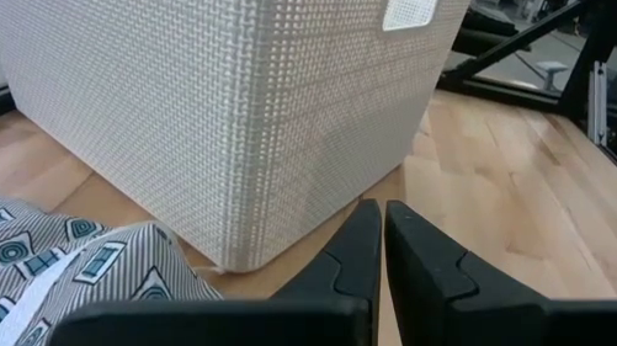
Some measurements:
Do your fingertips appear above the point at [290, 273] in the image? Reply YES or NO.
YES
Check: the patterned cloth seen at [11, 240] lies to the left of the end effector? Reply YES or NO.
YES
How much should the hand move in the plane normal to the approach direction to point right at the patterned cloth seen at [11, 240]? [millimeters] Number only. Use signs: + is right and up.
[-161, -44]
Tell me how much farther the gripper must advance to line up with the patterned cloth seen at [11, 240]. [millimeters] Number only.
55
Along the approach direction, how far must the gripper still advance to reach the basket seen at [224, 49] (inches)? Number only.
3.0
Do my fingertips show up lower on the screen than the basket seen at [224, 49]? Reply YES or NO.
YES
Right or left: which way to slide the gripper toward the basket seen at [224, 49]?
left
